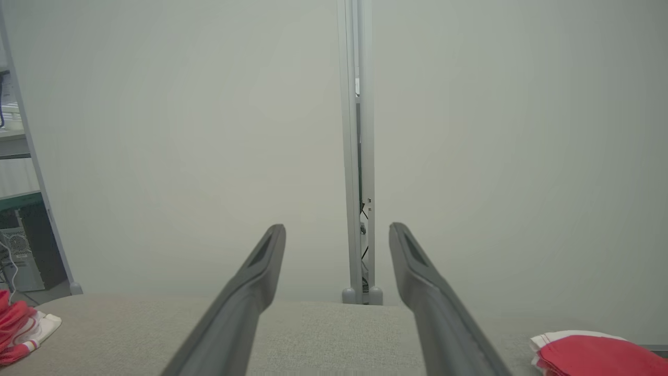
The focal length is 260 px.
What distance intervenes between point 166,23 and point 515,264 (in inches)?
42.77

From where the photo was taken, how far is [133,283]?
812 mm

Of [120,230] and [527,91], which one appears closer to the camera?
[527,91]

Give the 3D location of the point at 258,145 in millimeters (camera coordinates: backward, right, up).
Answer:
(-684, -199, 111)

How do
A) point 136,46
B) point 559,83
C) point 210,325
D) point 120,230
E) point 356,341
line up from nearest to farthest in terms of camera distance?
point 210,325, point 356,341, point 559,83, point 136,46, point 120,230

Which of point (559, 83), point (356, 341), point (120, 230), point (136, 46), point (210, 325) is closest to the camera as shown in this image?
point (210, 325)

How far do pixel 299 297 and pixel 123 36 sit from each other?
866 millimetres

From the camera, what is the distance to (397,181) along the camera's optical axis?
66.3cm

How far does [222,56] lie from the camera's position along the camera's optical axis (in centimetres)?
64.9

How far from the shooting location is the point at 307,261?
731 mm

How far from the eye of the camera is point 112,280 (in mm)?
819

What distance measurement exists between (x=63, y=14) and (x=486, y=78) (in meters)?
1.128

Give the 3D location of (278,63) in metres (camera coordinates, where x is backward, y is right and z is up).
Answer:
(-0.639, -0.137, 0.308)

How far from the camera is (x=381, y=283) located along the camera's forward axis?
2.382 feet

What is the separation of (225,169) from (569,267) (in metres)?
0.919

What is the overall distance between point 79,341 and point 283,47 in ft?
2.242

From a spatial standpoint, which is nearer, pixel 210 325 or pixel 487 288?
pixel 210 325

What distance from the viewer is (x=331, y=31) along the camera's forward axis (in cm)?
61.3

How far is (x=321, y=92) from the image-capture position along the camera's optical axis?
642mm

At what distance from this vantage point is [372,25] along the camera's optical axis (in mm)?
600

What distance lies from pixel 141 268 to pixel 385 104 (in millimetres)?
879

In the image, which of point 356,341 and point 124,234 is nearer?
point 356,341

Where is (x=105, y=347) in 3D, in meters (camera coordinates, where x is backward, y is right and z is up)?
(-0.351, -0.325, -0.228)
